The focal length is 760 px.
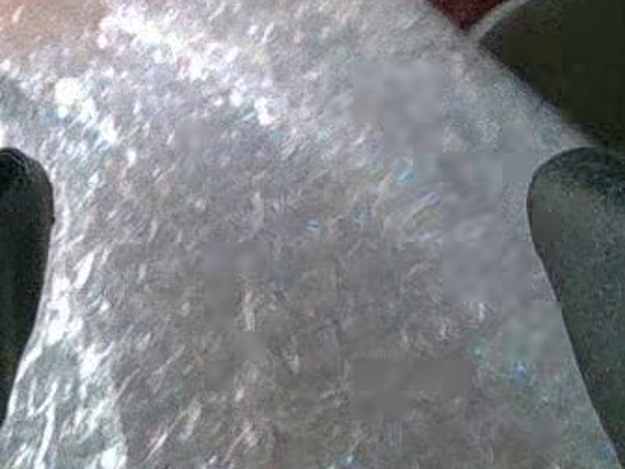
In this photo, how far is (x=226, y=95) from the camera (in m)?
0.18

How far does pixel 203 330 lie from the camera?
0.14 metres

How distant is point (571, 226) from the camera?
0.09m

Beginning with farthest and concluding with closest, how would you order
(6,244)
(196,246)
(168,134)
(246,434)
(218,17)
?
(218,17), (168,134), (196,246), (246,434), (6,244)

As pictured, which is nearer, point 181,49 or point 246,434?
point 246,434

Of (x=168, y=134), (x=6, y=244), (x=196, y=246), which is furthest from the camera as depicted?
(x=168, y=134)

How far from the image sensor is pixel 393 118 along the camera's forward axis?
172mm

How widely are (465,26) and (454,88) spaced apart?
0.09 meters

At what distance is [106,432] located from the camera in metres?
0.13

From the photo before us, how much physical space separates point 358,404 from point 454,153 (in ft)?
0.20

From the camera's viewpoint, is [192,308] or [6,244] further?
[192,308]

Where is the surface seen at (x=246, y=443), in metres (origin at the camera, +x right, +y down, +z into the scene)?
(-0.011, 0.034, 0.127)

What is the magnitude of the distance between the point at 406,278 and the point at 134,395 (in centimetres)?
5.4

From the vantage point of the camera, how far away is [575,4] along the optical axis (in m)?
0.28

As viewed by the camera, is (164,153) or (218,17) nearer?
(164,153)

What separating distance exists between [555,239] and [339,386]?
50mm

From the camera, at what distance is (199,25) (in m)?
0.20

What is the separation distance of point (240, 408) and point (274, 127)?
7.1cm

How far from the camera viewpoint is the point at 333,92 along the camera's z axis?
0.591 feet

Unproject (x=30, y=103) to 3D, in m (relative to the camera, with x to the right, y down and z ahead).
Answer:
(-0.077, -0.036, 0.195)

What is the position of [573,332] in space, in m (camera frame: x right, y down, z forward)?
(0.031, 0.011, 0.093)

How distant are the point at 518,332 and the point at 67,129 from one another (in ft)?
0.39

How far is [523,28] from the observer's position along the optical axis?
0.27 metres
